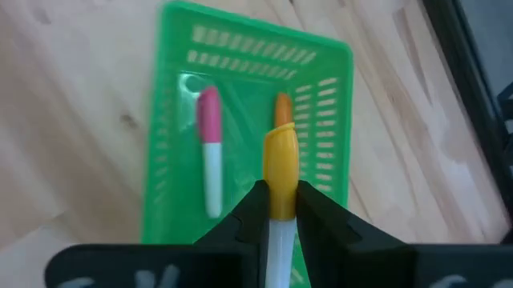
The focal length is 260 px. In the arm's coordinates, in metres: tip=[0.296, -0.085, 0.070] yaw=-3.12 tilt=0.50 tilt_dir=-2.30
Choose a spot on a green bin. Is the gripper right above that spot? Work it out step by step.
Green bin: at (248, 120)
Where the gripper would land: (231, 170)
Error right in the image ≈ 0.013 m
Error up in the image ≈ 0.038 m
Image right, in the arm's axes = (cos(yaw), sin(yaw)) = (cos(-3.12), sin(-3.12)) = (-1.000, -0.022)
Image up, in the arm's axes = (-sin(yaw), cos(yaw)) = (0.022, -1.000)
Move = error right · image right + error up · image up = 0.013 · (-1.000, -0.022) + 0.038 · (0.022, -1.000) = (-0.012, -0.038) m
Target = tip + move = (0.296, -0.085) + (-0.012, -0.038) = (0.284, -0.123) m
Distance to move = √((-0.012)² + (-0.038)²) = 0.040 m
Lined up (within 0.02 m)? 0.040 ≥ 0.02, so no
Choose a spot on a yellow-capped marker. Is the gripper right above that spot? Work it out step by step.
Yellow-capped marker: at (280, 172)
Where the gripper would land: (231, 170)
Error right in the image ≈ -0.006 m (measured parallel to the ground, though from here the point appears right of the landing spot)
Error up in the image ≈ 0.009 m
Image right, in the arm's axes = (cos(yaw), sin(yaw)) = (cos(-3.12), sin(-3.12)) = (-1.000, -0.022)
Image up, in the arm's axes = (-sin(yaw), cos(yaw)) = (0.022, -1.000)
Move = error right · image right + error up · image up = -0.006 · (-1.000, -0.022) + 0.009 · (0.022, -1.000) = (0.006, -0.009) m
Target = tip + move = (0.296, -0.085) + (0.006, -0.009) = (0.302, -0.094) m
Distance to move = √(0.006² + (-0.009)²) = 0.011 m
Lined up (within 0.02 m)? 0.011 < 0.02, so yes
